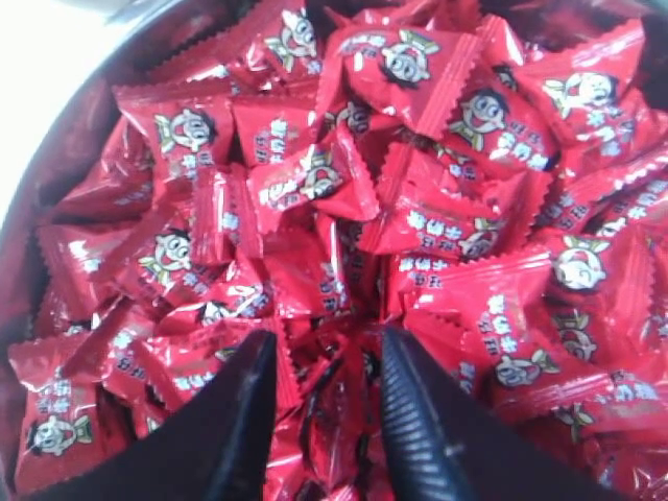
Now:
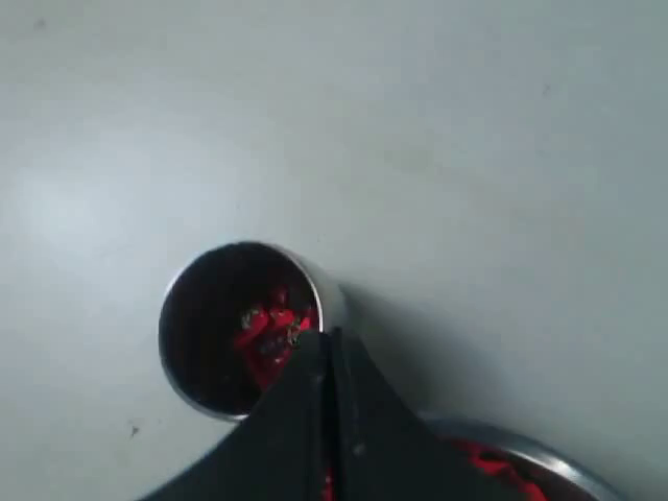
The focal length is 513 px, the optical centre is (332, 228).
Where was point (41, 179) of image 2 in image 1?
out of view
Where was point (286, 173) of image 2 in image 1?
out of view
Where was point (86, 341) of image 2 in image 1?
out of view
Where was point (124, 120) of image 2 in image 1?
out of view
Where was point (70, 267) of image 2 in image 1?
out of view
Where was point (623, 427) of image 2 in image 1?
out of view
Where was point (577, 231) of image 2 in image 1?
out of view
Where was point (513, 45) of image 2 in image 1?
out of view
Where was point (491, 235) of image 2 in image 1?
out of view
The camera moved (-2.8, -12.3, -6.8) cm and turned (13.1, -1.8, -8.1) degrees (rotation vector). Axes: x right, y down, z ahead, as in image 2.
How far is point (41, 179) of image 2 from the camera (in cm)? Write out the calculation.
Match in image 1: out of view, so can't triangulate
Depth by eye ≈ 32.8 cm
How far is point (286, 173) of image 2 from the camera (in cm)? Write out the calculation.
Match in image 1: out of view, so can't triangulate
Depth by eye ≈ 29.7 cm
